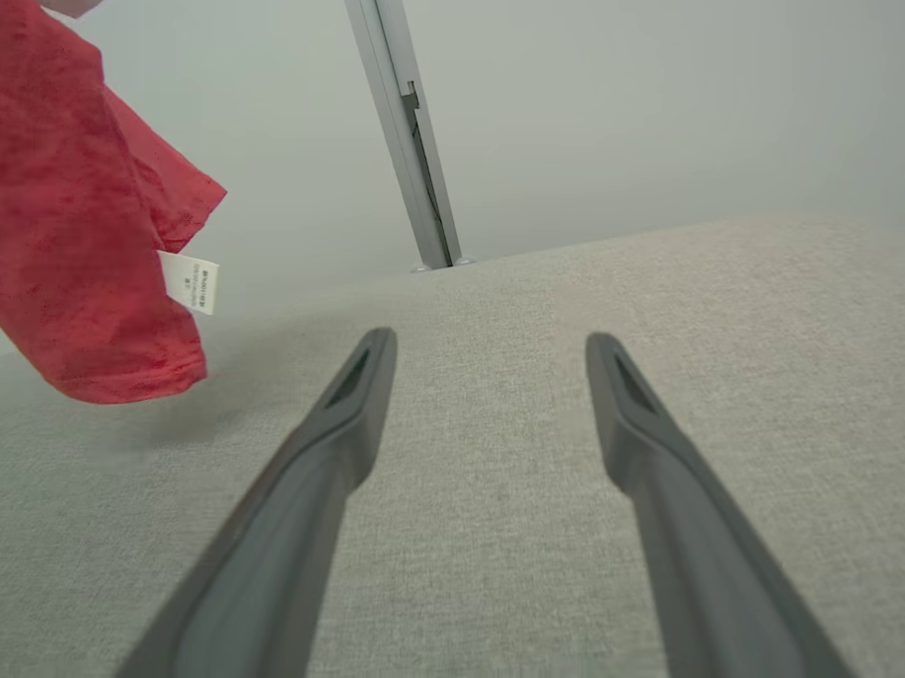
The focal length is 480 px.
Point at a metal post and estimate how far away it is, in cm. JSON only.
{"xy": [401, 116], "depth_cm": 64.8}
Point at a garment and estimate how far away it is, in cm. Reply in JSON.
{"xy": [35, 194], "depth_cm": 19.6}
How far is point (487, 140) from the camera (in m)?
0.660
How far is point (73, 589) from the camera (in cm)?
20.8
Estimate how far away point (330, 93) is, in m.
0.633
